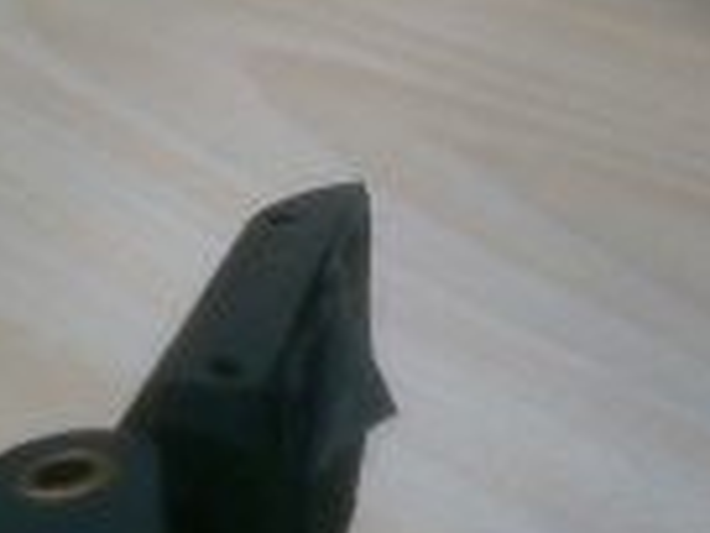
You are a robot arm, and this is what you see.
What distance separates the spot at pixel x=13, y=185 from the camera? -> 222 mm
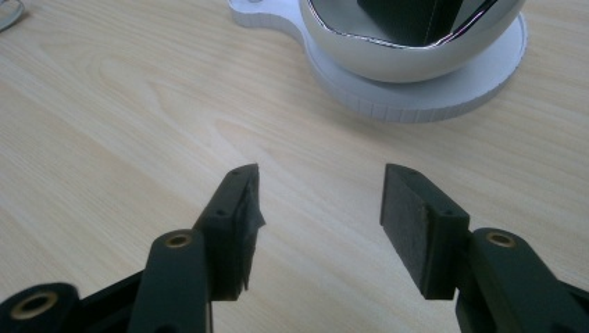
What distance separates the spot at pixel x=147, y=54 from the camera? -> 290 mm
